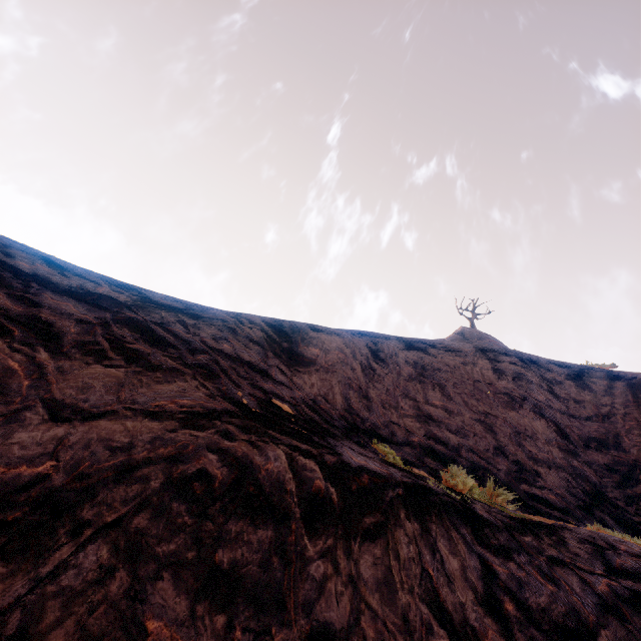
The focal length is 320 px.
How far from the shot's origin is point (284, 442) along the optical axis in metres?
3.28

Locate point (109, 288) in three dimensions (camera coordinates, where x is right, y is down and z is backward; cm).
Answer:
(-357, -53, -543)

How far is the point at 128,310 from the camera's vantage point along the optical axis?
4.93 m

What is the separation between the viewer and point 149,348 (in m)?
4.27

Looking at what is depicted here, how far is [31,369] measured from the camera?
2951mm

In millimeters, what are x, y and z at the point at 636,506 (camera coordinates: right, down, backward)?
(7256, 4266, -7359)

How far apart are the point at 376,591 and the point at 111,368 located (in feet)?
10.8

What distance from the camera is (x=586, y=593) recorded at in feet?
11.2

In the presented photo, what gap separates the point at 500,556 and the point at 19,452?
4.55 meters

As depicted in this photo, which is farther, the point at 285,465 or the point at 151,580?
the point at 285,465

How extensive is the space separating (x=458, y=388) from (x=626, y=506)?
425cm

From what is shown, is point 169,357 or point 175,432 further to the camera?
point 169,357

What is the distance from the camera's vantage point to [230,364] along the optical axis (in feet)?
16.9

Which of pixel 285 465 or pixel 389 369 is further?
pixel 389 369

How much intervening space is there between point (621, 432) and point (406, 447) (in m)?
7.30

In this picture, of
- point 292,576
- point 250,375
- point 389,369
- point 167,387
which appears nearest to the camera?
point 292,576

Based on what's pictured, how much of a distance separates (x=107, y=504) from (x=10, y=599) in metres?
0.58

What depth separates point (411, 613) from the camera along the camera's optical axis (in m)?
2.54

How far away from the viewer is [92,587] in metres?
1.79

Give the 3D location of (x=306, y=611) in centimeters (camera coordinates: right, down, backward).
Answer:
(-9, 201, -222)

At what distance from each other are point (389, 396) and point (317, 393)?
2469 millimetres

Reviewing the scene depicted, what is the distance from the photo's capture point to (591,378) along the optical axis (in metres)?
11.3

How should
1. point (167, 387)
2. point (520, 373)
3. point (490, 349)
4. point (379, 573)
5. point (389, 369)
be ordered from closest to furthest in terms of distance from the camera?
point (379, 573), point (167, 387), point (389, 369), point (520, 373), point (490, 349)
